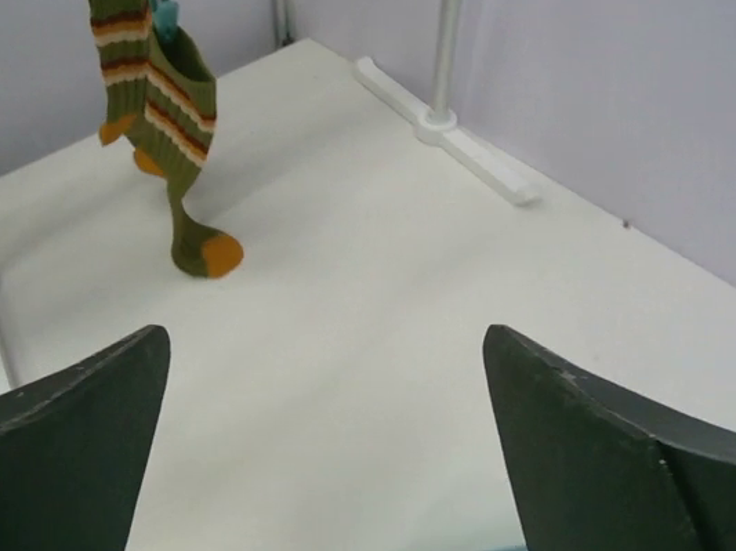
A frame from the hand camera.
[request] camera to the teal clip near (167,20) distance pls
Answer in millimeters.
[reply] 410 millimeters
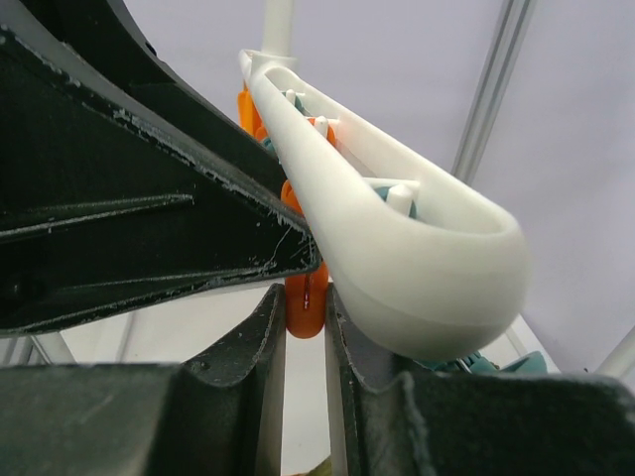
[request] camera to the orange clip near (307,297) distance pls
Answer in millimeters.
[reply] 128 millimeters
